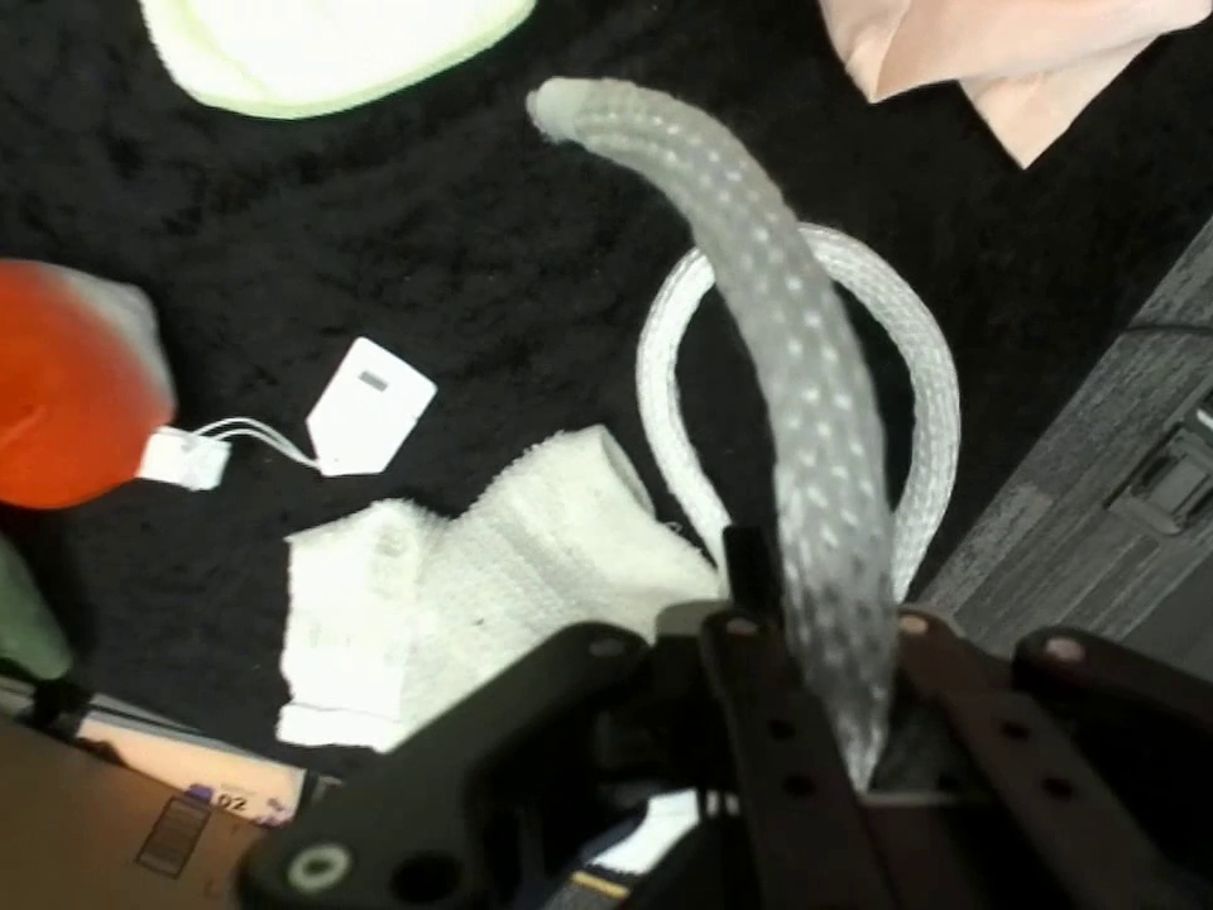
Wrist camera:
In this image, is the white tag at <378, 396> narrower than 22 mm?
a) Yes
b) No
b
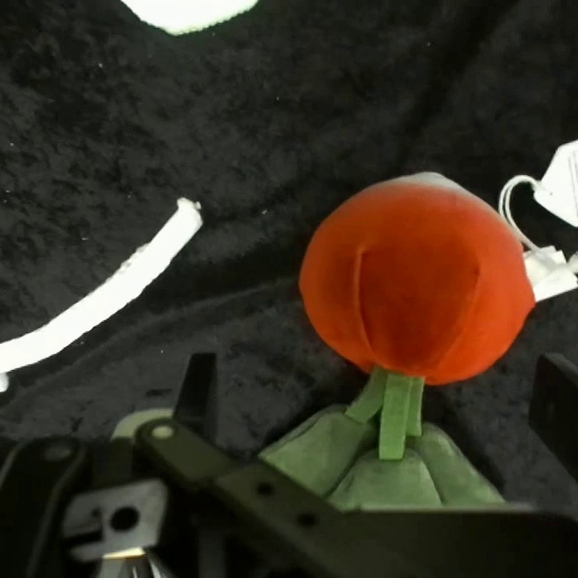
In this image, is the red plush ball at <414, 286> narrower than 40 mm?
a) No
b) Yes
a
